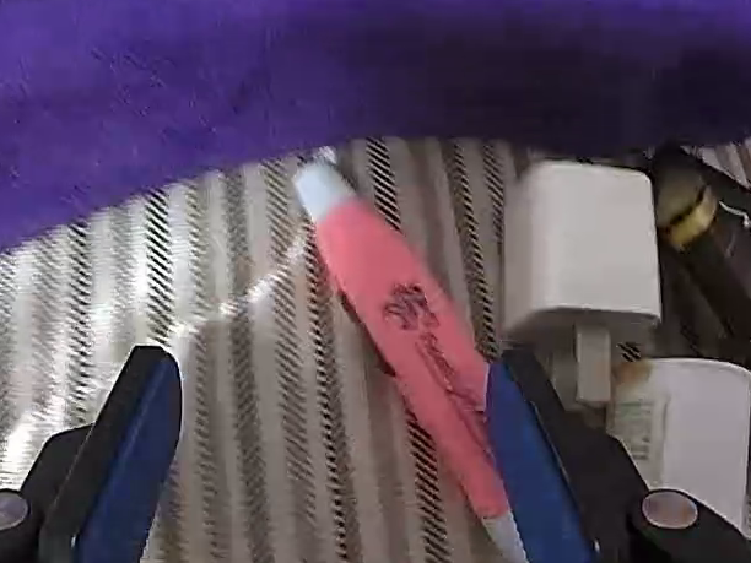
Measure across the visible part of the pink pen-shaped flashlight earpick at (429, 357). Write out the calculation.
Actual size ≈ 1.6 cm
Endpoints: (395, 377), (470, 334)
Apparent size = √((470 - 395)² + (377 - 334)²) = 86 px
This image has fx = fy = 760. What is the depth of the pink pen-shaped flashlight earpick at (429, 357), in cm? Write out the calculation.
Distance = focal length · actual size / apparent size = 760 · 1.6 / 86 = 14.1 cm
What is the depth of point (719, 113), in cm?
15.8
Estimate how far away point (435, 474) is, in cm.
13.1
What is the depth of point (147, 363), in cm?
10.8
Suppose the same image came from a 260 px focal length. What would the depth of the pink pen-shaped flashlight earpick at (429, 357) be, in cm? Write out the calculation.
Distance = focal length · actual size / apparent size = 260 · 1.6 / 86 = 4.8 cm
